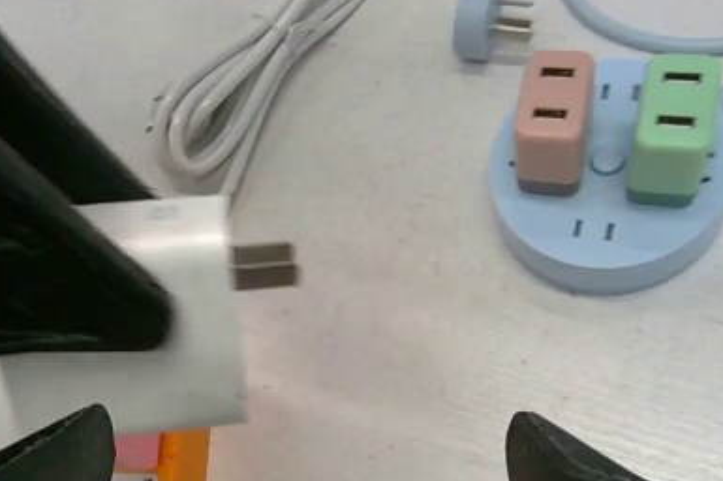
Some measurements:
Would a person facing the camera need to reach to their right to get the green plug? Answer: no
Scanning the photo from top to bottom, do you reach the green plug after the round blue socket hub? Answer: no
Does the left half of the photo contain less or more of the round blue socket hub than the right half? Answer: less
